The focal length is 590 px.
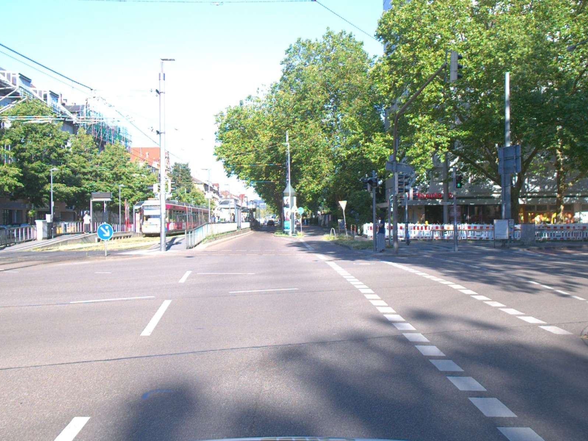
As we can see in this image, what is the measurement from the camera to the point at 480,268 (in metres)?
16.2

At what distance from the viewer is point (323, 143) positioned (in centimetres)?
6190

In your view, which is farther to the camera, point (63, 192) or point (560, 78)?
point (63, 192)

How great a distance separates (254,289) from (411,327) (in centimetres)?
435

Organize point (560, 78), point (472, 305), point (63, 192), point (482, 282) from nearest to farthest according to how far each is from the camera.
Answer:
1. point (472, 305)
2. point (482, 282)
3. point (560, 78)
4. point (63, 192)

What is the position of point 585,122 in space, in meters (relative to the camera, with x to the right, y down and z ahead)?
(16.67, -5.36, 34.46)

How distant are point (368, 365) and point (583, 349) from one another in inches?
108

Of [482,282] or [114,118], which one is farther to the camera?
[114,118]

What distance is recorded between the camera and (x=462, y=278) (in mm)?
13683

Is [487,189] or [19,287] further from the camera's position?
[487,189]

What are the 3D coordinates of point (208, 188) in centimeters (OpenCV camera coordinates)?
(-579, -207, 4011)

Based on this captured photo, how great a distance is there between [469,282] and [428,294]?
2.02 metres

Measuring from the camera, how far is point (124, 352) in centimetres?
651

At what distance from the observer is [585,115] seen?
111 feet

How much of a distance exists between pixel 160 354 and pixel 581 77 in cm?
4129

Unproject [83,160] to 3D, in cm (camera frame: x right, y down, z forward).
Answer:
(-2678, -730, 7488)

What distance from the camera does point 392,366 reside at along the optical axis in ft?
19.7

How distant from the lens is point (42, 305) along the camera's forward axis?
967 cm

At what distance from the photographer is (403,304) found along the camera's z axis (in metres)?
10.1

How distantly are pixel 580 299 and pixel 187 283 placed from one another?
7.70 meters

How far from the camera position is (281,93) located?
69.2 m

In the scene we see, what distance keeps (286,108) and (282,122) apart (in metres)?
1.65

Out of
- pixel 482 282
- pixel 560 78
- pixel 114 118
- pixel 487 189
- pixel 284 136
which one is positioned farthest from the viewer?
pixel 284 136
